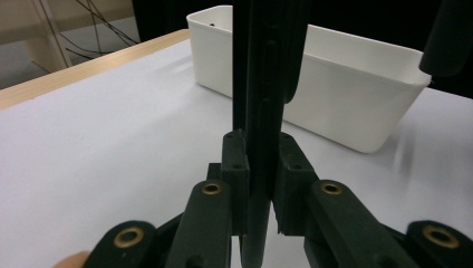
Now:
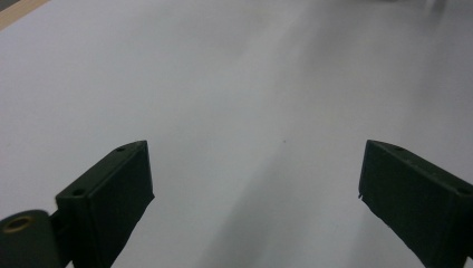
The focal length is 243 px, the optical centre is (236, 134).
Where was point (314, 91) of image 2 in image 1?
[280, 258]
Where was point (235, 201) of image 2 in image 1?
out of view
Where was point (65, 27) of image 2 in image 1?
[31, 130]
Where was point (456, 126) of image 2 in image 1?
out of view
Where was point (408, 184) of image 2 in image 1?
on the gripper
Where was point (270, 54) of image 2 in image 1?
hidden
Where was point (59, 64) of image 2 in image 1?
[2, 178]
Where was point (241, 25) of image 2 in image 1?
[215, 157]
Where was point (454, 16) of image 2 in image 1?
[419, 179]
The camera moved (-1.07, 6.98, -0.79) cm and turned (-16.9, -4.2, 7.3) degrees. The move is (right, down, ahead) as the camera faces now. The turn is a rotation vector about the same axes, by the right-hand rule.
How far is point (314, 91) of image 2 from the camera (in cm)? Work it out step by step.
In image 1: (280, 258)
Lens distortion: small
Corrected for the turn = (280, 258) rotated by (16.9, 4.2, -7.3) degrees = (304, 172)
Disparity in y = 172 - 91 = 81 px
Pixels from centre = 172 - 134 = 38 px
Depth = (focal length * move down - pixels from centre * move ahead) / disparity = (243 * 6.98 - 38 * (-0.79)) / 81 = (1696.14 - (-30.02)) / 81 = 1726.16 / 81 = 21.3 cm
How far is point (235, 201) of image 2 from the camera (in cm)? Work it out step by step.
In image 1: out of view, so can't triangulate
Depth ≈ 16.1 cm
